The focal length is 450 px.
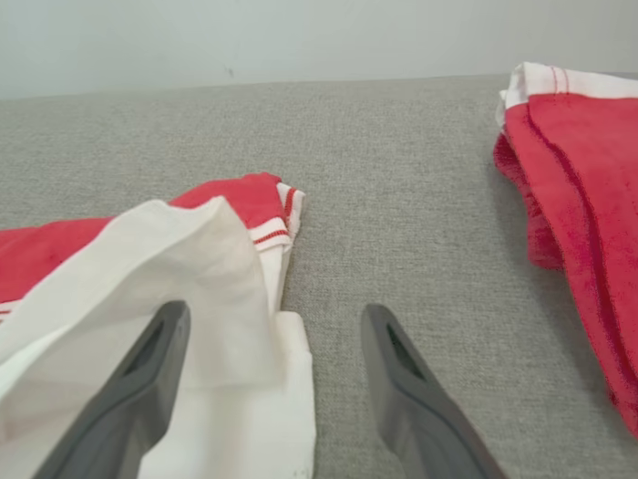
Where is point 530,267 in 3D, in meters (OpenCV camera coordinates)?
(0.083, 0.011, 0.182)

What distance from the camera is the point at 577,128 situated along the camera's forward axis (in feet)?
0.56

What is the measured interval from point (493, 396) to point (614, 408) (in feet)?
0.12

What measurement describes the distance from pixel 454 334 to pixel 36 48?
26.25 inches

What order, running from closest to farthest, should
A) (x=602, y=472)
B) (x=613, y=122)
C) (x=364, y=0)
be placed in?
1. (x=602, y=472)
2. (x=613, y=122)
3. (x=364, y=0)

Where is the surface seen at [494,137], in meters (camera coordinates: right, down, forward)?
(0.091, -0.053, 0.241)

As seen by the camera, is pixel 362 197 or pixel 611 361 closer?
pixel 611 361

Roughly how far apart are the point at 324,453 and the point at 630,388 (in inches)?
3.55

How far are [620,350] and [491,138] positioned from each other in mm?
135

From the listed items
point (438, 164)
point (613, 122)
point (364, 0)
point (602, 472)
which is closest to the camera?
point (602, 472)

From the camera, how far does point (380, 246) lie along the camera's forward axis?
19.0 centimetres

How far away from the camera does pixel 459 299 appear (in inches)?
6.78

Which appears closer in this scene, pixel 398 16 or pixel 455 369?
pixel 455 369

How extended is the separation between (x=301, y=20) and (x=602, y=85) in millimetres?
422

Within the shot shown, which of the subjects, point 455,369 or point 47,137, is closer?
point 455,369

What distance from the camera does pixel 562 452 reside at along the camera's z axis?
0.14 m

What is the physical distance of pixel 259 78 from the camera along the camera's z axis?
59.7 cm

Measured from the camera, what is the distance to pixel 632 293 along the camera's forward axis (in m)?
0.14

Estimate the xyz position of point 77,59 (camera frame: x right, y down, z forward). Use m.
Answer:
(-0.328, -0.245, 0.587)

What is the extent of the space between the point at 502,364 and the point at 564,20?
0.52 m

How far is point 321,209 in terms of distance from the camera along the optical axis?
8.16 inches

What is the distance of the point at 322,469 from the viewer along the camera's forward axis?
133mm

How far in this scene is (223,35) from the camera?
55.6cm
